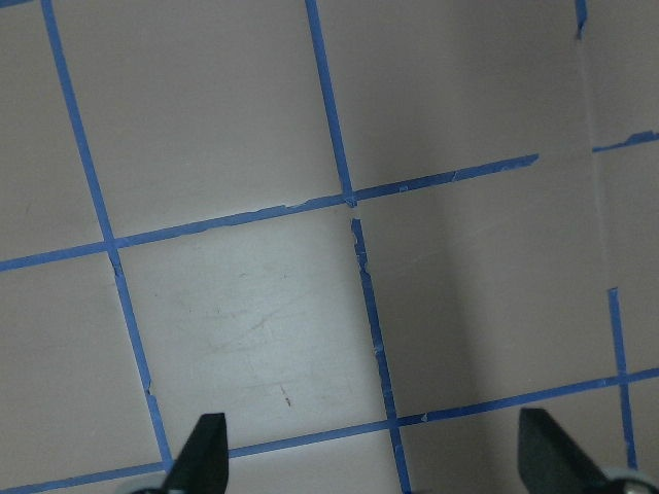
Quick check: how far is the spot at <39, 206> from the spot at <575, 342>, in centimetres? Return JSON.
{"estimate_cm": 55.1}

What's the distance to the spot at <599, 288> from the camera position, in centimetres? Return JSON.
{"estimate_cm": 47.9}

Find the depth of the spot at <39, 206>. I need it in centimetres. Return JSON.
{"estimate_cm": 46.5}

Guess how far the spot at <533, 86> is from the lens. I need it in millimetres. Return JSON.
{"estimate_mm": 451}

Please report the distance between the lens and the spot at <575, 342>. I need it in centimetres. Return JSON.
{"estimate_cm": 48.7}

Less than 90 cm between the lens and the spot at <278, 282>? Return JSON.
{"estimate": true}

